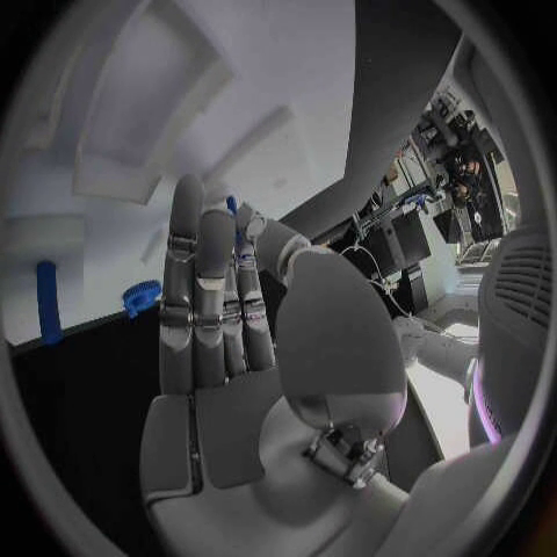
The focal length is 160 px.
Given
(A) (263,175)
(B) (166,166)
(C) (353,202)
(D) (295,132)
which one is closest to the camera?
(B) (166,166)

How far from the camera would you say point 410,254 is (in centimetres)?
85.2

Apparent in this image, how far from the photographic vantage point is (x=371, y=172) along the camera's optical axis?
9.14 inches

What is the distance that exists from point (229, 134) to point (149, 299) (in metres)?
0.215

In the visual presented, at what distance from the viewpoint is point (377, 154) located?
6.93 inches

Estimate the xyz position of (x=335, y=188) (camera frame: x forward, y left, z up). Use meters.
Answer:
(0.241, -0.107, 0.124)

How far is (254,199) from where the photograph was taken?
0.147 metres

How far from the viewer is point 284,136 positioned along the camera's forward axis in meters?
0.091

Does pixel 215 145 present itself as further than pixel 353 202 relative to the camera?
No

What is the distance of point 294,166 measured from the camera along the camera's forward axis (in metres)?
0.128

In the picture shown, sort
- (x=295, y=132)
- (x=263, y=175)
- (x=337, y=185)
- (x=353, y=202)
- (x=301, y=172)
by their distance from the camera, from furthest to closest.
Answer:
(x=353, y=202) → (x=337, y=185) → (x=301, y=172) → (x=263, y=175) → (x=295, y=132)

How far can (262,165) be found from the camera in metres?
0.108

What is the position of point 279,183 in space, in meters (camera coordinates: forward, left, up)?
(0.144, -0.005, 0.074)

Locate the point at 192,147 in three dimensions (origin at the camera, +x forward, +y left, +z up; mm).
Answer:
(68, 45, 58)

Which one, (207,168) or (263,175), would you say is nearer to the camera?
(207,168)

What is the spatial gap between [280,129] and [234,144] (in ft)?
0.099

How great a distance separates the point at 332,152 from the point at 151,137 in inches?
5.99

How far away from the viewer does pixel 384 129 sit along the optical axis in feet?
0.404

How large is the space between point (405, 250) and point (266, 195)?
117.1 centimetres

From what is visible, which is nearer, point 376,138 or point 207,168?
point 207,168

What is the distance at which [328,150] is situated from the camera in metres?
0.127

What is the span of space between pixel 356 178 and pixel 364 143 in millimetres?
102
